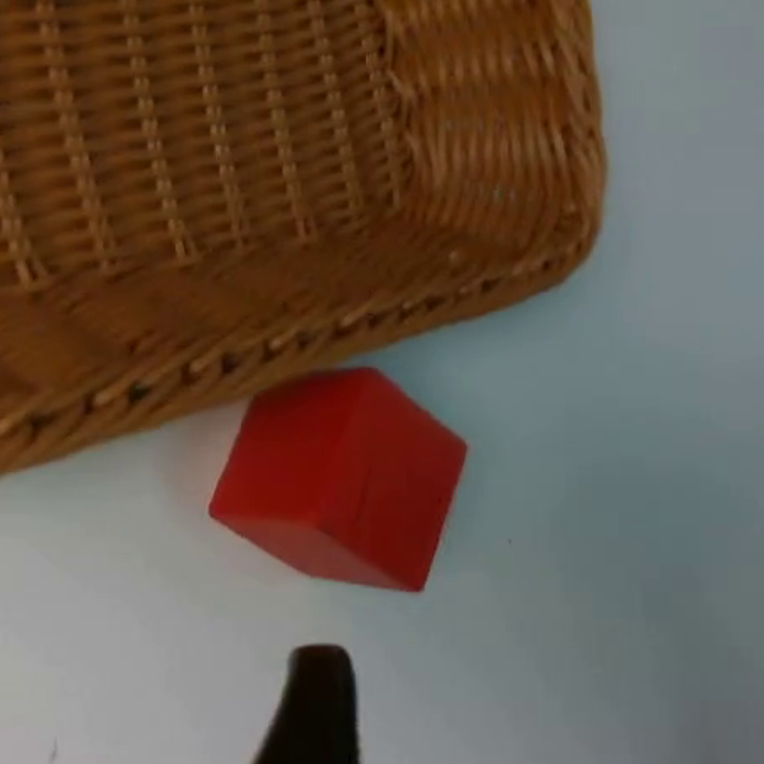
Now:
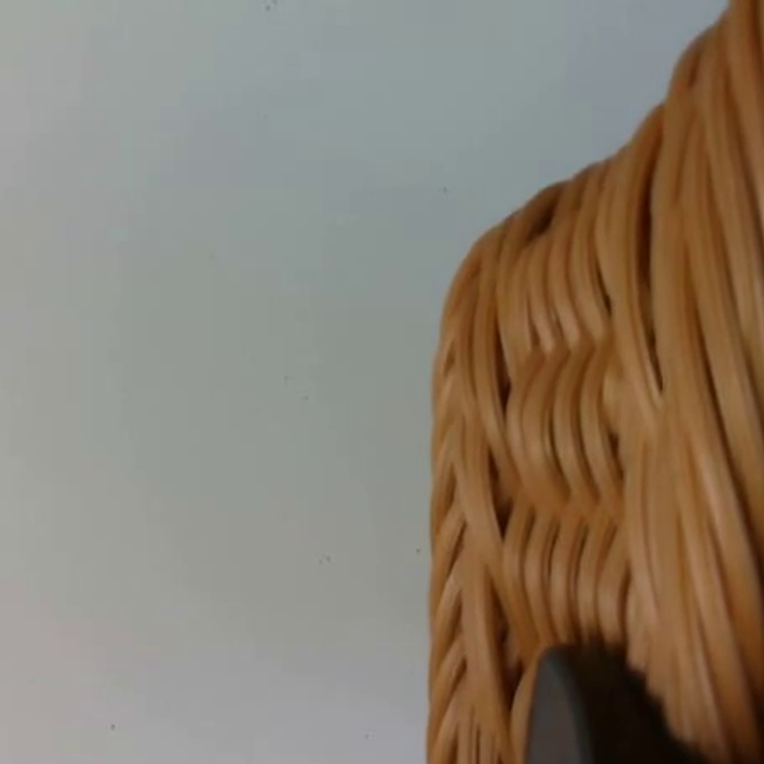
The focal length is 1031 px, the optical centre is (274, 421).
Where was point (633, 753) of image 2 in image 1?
on the gripper
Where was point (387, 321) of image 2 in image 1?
out of view
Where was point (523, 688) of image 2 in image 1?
moved
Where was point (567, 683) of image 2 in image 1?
on the gripper
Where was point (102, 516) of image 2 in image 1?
out of view
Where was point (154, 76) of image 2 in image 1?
out of view
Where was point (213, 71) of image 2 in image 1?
out of view
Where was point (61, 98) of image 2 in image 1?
out of view
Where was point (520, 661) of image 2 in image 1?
moved
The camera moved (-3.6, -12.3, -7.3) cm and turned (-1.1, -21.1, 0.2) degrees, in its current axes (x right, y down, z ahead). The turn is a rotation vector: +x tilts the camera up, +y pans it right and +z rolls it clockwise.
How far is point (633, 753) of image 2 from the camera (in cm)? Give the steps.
Match in image 1: it moves with the camera, so can't triangulate
Depth ~ 8.9 cm
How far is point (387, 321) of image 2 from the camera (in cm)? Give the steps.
Match in image 1: out of view, so can't triangulate
Depth ~ 35.4 cm
